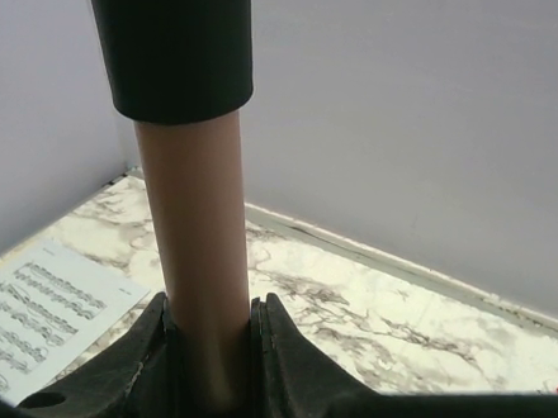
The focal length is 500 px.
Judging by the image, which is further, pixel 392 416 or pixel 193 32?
pixel 193 32

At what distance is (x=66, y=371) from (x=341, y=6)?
472 millimetres

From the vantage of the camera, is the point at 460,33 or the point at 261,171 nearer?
the point at 460,33

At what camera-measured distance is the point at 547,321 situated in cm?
55.8

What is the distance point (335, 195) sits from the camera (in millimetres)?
658

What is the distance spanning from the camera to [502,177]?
0.520 m

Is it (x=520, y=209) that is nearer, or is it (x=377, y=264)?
(x=520, y=209)

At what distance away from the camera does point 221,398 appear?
115mm

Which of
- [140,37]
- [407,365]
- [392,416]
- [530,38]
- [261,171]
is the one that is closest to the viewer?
[392,416]

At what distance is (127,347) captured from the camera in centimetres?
9.7

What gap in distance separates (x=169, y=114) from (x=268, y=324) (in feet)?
0.185

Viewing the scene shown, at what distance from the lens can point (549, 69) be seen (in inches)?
17.49

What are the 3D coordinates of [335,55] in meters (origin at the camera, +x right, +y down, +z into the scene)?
(0.060, -0.164, 0.550)

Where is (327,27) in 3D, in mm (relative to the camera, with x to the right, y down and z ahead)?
(50, -190, 538)

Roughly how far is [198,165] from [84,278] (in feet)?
1.931

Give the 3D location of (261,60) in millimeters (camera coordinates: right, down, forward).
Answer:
(-22, -178, 609)

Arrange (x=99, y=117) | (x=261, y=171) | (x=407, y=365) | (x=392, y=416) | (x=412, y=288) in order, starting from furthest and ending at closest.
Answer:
1. (x=99, y=117)
2. (x=261, y=171)
3. (x=412, y=288)
4. (x=407, y=365)
5. (x=392, y=416)

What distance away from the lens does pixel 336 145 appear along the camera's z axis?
61.4cm

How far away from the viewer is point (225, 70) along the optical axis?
77 mm

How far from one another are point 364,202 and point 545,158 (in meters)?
0.212

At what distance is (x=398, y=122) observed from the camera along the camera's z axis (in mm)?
551

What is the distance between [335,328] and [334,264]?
109mm
